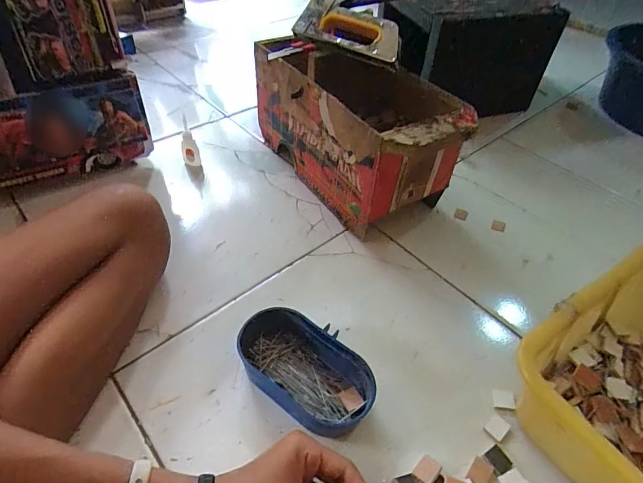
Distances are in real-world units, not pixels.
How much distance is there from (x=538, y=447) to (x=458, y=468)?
9.2cm

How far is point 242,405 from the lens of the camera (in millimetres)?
425

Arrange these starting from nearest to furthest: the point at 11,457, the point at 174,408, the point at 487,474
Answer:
1. the point at 11,457
2. the point at 487,474
3. the point at 174,408

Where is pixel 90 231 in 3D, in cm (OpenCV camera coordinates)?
(-25.4, -1.1, 44.2)

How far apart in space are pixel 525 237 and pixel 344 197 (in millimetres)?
288

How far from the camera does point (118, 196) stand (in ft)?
1.51

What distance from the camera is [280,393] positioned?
0.42m

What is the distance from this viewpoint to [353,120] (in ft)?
1.67

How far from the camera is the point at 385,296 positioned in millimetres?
534

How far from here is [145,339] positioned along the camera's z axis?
476mm

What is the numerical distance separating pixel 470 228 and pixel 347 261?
21.4 cm

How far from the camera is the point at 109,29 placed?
1.977 feet

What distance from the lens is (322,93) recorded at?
568 millimetres

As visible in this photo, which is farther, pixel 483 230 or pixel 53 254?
pixel 483 230

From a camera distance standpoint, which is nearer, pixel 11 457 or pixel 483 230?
pixel 11 457

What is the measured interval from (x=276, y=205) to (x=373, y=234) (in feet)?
0.55

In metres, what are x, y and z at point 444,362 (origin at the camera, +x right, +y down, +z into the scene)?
(0.146, 0.143, 0.475)

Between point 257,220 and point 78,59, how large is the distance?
339 millimetres

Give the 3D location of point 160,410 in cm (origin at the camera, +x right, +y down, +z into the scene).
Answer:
(-17.0, 17.7, 42.3)

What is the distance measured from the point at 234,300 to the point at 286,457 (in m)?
0.23

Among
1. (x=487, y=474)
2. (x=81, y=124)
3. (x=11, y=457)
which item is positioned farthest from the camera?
(x=81, y=124)

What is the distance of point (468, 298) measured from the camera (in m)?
0.54

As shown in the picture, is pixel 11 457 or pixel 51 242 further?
pixel 51 242
